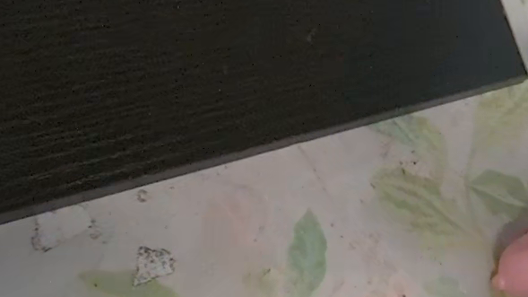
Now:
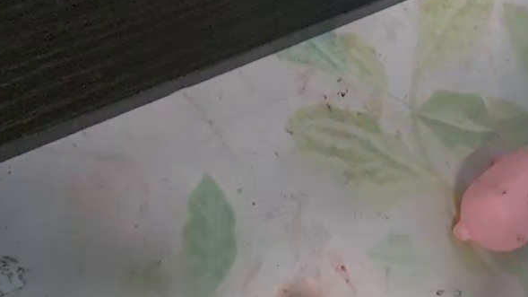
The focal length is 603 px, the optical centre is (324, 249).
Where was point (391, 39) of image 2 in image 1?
[454, 125]
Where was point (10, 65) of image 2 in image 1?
[188, 111]
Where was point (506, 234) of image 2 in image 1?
out of view
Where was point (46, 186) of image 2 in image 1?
[196, 201]
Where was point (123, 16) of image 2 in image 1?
[266, 85]
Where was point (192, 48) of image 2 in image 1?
[311, 113]
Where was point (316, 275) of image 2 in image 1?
out of view
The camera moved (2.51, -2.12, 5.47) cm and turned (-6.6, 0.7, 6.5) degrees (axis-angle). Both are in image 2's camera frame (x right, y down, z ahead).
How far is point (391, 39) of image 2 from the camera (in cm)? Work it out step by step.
In image 1: (454, 125)
Lens distortion: small, but non-square pixels can throw off triangulation
Estimated depth ~ 23.0 cm
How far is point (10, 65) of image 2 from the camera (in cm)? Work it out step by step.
In image 1: (188, 111)
Lens distortion: small, but non-square pixels can throw off triangulation
Estimated depth ~ 16.6 cm
